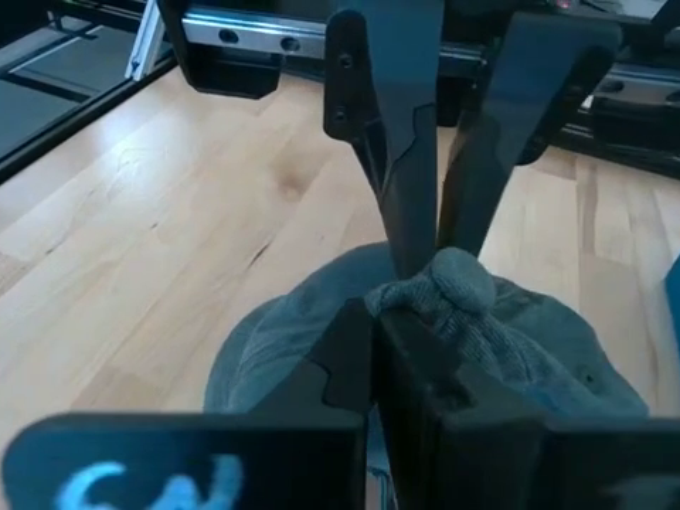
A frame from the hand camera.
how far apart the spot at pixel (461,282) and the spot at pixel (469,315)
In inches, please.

0.3 in

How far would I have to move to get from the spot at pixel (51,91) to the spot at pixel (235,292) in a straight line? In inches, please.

87.8 in

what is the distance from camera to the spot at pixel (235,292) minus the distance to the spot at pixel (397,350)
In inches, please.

9.6 in

